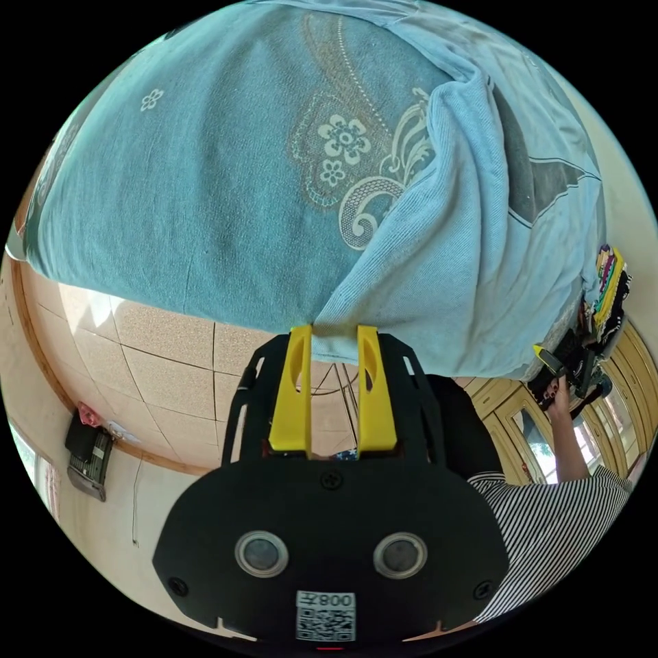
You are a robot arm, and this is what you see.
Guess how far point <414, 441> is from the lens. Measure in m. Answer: Approximately 0.063m
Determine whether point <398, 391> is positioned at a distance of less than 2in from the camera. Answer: No
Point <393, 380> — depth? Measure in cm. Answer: Approximately 8.6cm
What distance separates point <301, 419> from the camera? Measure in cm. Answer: Approximately 7.1cm
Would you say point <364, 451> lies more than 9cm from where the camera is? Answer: No
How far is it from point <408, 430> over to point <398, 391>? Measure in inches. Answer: Approximately 0.7in
